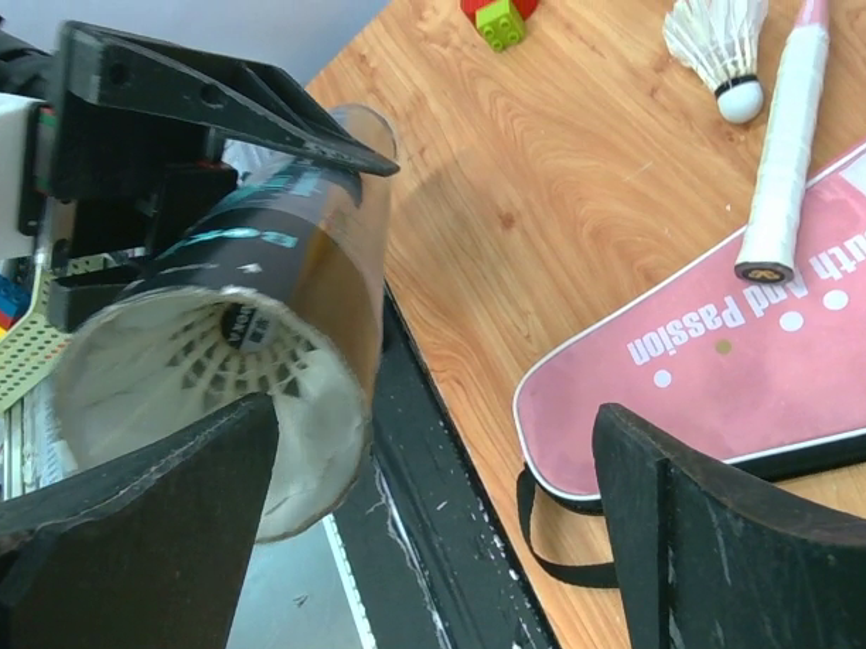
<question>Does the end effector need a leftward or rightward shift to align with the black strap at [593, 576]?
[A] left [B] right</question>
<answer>B</answer>
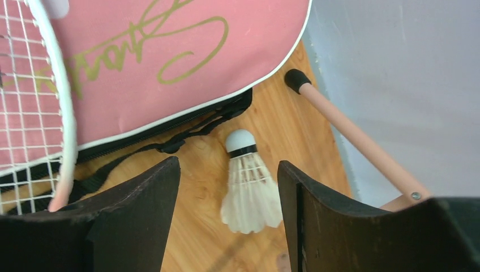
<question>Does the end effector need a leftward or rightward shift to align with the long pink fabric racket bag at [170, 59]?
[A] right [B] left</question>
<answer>B</answer>
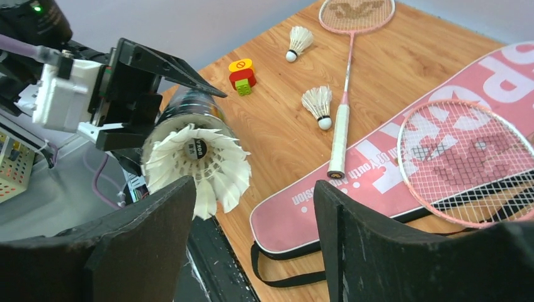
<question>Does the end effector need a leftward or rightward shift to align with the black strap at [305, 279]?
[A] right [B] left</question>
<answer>A</answer>
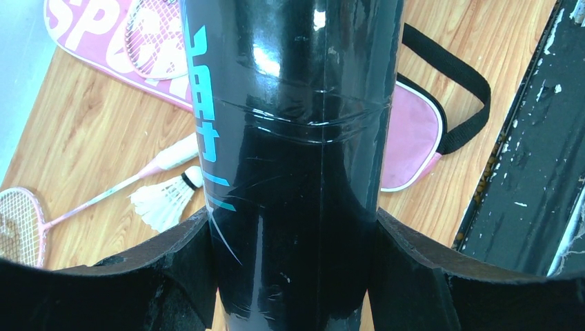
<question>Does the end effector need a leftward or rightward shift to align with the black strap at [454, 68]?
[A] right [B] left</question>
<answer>A</answer>
